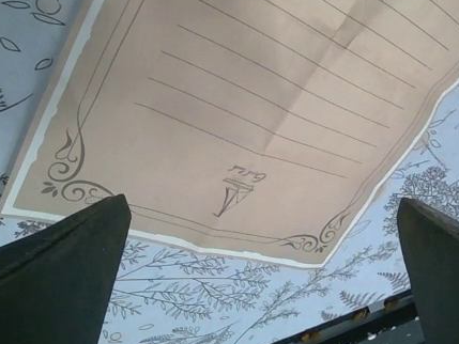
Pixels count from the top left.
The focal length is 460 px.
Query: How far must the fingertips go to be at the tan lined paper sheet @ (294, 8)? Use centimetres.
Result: 8.7 centimetres
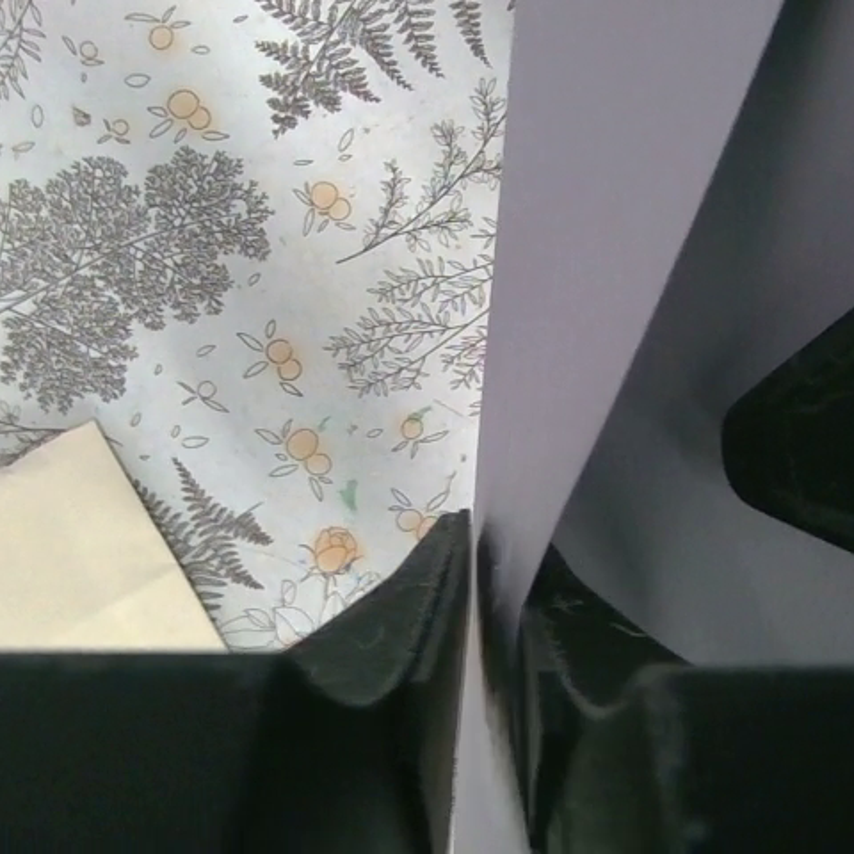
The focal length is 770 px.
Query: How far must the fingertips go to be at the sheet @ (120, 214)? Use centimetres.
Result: 21.7 centimetres
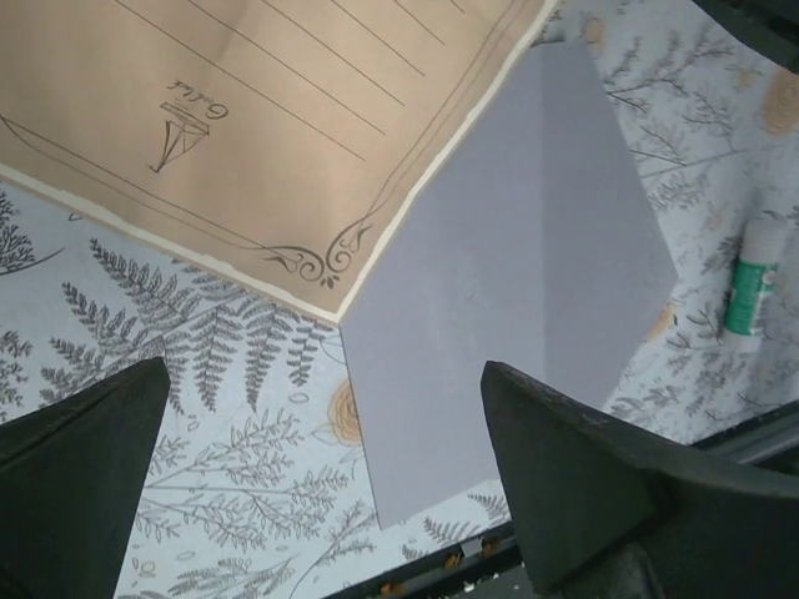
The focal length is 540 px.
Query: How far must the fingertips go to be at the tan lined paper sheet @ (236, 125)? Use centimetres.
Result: 9.4 centimetres
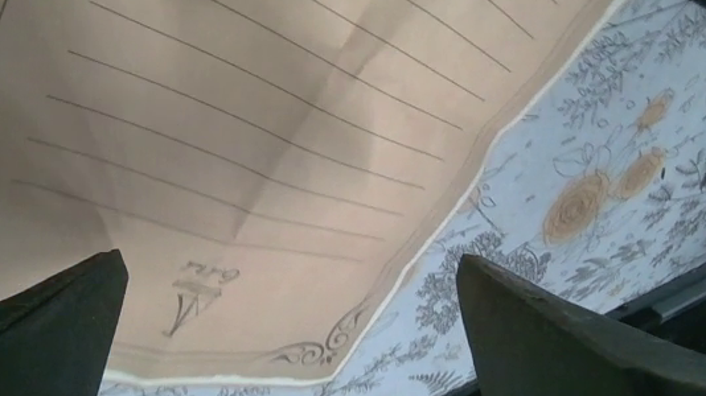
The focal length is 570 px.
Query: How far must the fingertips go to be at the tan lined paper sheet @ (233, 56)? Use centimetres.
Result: 5.6 centimetres
